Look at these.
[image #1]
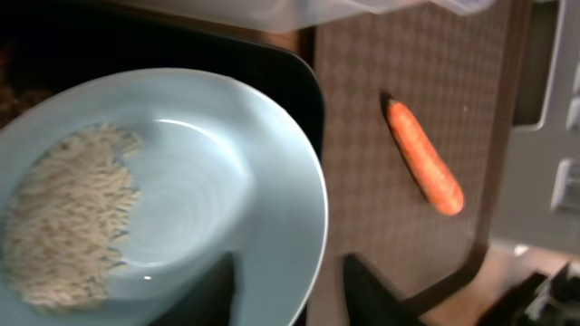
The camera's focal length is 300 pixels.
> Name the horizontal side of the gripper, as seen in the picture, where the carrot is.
right
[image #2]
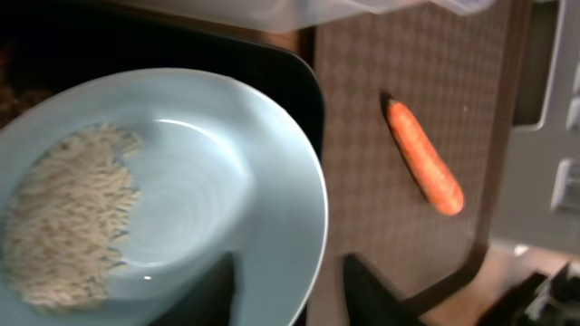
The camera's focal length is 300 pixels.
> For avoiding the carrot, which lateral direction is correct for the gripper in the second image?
left
